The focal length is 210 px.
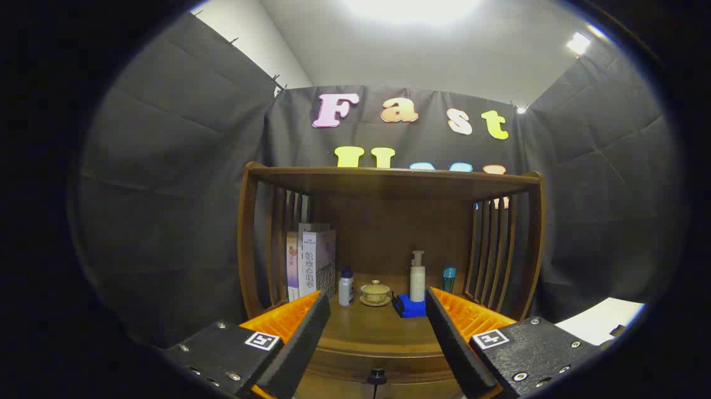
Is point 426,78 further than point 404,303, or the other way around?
point 426,78

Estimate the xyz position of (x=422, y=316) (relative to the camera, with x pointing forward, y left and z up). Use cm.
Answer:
(42.3, -16.0, -34.5)

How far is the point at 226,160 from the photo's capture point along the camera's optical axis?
2.916 ft

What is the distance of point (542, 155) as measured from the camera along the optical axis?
34.39 inches

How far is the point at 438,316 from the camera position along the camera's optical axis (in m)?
0.101

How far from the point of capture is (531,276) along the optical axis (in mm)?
241

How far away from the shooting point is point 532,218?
27.9 centimetres

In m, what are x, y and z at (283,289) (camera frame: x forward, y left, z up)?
(0.462, 0.193, -0.261)

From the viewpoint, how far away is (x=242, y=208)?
33.4 cm

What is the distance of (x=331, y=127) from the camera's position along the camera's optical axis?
1.205 metres

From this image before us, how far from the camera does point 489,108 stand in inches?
46.18

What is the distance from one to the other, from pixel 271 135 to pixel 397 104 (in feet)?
2.767

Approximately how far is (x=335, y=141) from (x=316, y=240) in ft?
2.905

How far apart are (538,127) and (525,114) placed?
22.4cm

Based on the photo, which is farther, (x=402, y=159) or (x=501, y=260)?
(x=402, y=159)

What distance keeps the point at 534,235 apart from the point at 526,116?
146.2cm

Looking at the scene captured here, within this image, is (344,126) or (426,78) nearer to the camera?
(344,126)

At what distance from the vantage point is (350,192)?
0.563 metres

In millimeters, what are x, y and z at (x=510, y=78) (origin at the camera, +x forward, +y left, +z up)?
(1430, -1721, 1647)

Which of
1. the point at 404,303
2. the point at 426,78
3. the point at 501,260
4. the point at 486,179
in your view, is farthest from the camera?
the point at 426,78

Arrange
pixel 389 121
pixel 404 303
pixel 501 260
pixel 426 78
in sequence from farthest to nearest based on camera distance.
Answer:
pixel 426 78 → pixel 389 121 → pixel 404 303 → pixel 501 260

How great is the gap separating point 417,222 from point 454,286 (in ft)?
0.928

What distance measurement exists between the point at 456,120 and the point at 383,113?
0.499m
